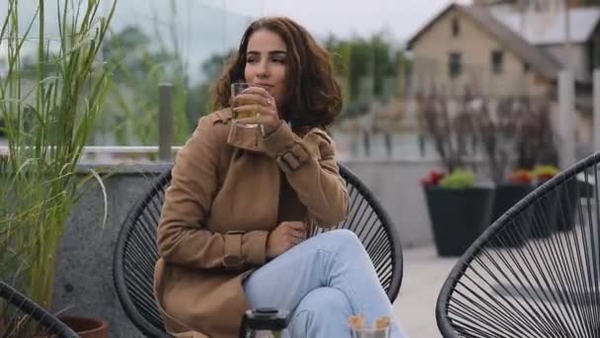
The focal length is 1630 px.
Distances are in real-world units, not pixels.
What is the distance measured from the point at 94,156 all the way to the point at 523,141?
1177cm

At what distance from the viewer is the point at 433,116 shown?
17.7 m

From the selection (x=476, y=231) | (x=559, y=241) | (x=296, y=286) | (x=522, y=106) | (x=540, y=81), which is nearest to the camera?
(x=296, y=286)

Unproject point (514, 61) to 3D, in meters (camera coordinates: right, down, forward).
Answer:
(6.38, -3.18, 48.45)

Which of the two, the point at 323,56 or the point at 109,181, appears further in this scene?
the point at 109,181

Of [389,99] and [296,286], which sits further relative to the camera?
[389,99]

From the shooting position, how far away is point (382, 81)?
54.5 feet

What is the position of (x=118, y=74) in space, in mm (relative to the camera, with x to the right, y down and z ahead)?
(-684, -356, 6157)

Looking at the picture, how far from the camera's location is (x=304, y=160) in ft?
11.6

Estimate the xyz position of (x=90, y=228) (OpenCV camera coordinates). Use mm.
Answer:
(-610, 174, 4744)

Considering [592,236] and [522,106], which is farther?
[522,106]

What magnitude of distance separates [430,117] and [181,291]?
14.2m

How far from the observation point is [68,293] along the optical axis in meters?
4.78

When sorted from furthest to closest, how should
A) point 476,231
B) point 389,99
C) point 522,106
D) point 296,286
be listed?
point 522,106, point 389,99, point 476,231, point 296,286

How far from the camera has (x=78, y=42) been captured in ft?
12.2

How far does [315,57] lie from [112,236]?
3.86 ft

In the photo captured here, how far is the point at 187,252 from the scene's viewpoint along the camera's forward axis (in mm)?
3478

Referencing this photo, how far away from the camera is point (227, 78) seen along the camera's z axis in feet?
12.9

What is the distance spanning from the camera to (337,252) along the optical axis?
3381mm

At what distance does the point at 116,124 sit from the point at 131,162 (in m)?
1.60

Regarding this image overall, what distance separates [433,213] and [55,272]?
7355 mm

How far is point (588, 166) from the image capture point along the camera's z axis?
3.84 m

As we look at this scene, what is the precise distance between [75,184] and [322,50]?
0.67 metres
